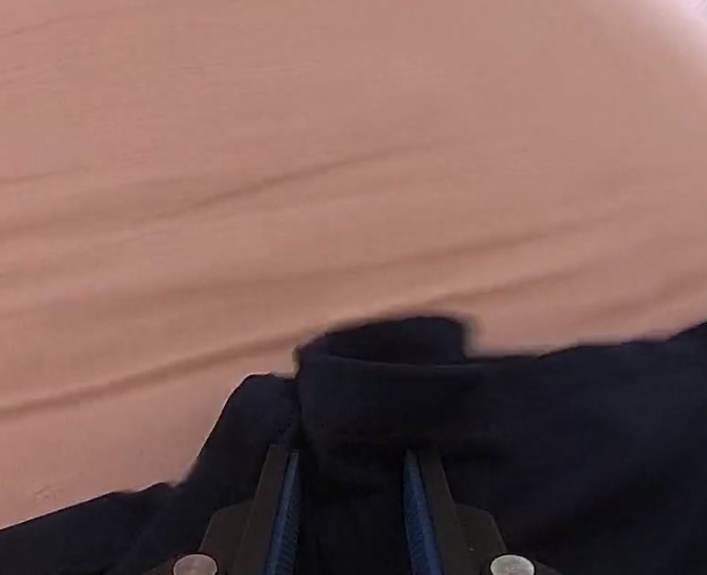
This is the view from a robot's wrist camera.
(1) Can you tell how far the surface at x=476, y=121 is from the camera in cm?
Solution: 18.9 centimetres
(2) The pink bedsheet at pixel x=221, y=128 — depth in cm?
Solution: 16.7 centimetres
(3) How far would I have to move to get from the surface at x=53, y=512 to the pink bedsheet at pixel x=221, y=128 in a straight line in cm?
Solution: 11.9 centimetres
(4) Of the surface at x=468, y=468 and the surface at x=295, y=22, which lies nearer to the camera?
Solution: the surface at x=468, y=468
